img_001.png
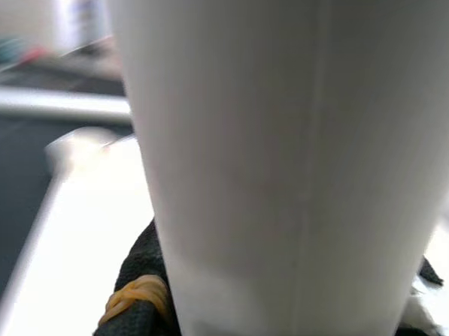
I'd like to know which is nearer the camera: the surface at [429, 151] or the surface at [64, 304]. The surface at [429, 151].
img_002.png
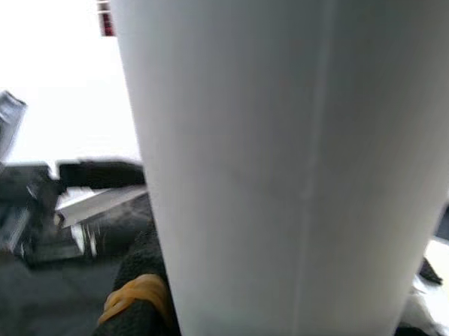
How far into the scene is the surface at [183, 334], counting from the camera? Roughly 2.6in.
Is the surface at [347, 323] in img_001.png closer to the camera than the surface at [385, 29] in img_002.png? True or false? False.
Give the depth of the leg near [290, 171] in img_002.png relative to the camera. Roughly 1.7in.
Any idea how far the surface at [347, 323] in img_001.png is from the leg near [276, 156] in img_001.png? Roughly 1.6in.
